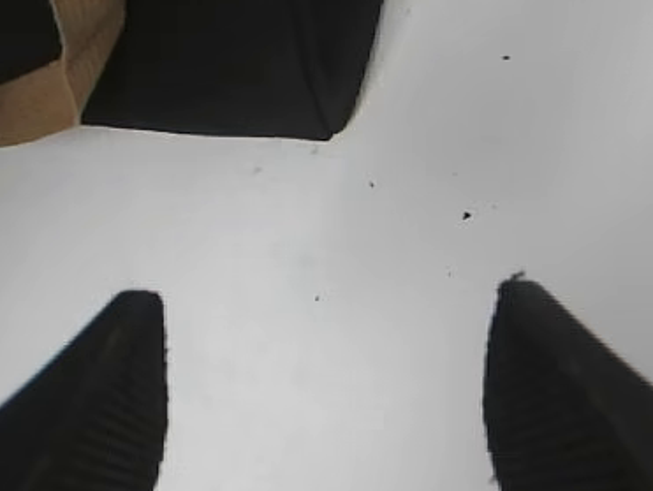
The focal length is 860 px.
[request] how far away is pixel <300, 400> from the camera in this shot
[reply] 36.5 centimetres
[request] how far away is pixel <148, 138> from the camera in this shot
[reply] 36.3 centimetres
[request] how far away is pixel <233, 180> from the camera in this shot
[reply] 36.1 centimetres
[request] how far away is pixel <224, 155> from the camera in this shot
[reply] 36.1 centimetres
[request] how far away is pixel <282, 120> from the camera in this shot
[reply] 31.8 centimetres
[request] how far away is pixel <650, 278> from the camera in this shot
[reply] 34.8 centimetres
